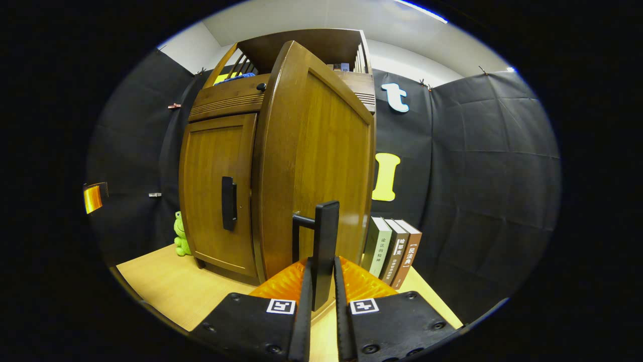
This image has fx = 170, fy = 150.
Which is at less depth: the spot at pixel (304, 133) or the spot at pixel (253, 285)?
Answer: the spot at pixel (304, 133)
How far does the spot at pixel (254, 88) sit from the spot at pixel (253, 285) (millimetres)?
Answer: ~680 millimetres
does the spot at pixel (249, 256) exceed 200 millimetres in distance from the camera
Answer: yes
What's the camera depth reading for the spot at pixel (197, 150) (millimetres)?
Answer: ~340 millimetres
